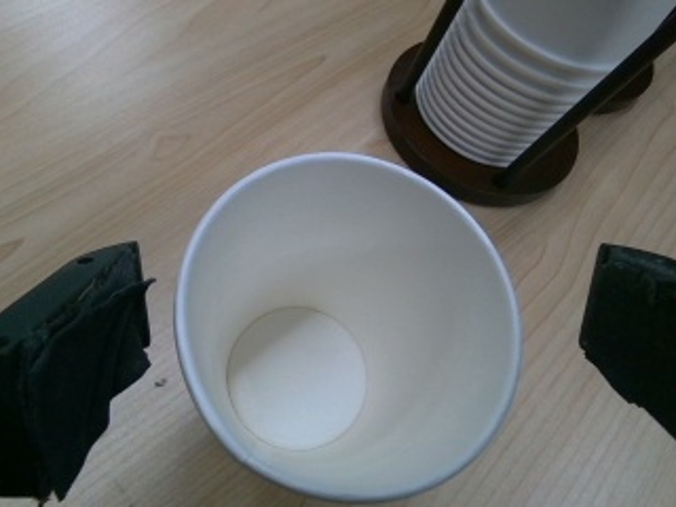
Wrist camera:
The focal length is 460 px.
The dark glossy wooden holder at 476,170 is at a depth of nine inches.
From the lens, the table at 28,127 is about eight inches away.
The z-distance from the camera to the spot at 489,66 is seven inches.
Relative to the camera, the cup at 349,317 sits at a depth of seven inches.
